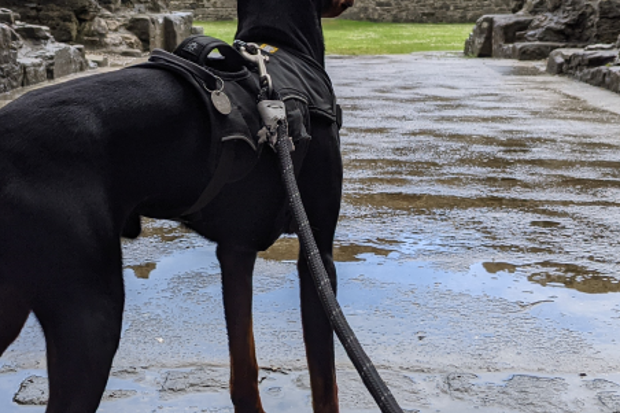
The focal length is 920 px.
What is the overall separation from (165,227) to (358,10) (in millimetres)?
25916

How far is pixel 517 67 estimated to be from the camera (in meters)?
13.0

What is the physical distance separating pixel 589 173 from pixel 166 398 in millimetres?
3657

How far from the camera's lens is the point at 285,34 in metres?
2.18

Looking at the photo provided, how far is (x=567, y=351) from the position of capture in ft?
8.49

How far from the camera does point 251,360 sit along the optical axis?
1977 mm

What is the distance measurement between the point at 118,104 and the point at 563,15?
13676 millimetres

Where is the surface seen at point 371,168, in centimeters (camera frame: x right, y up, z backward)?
(36, 23, -546)

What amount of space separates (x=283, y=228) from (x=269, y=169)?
17 centimetres

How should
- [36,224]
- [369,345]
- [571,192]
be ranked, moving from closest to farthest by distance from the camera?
[36,224] < [369,345] < [571,192]

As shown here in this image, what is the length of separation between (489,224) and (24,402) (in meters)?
2.38

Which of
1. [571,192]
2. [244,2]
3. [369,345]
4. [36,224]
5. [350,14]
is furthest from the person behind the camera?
[350,14]

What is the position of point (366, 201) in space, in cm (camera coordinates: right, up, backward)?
(28, 3, -456)

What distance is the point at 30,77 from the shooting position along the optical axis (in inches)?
401

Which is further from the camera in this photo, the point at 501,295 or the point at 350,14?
the point at 350,14

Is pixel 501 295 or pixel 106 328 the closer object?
pixel 106 328

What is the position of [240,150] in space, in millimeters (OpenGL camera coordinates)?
(-131, 108, -1743)

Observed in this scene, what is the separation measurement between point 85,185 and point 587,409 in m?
1.34

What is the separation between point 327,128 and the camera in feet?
6.54

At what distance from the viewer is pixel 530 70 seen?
41.6 ft

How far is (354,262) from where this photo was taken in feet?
11.4

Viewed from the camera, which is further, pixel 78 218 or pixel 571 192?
pixel 571 192

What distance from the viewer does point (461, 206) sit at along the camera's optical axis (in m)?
4.43
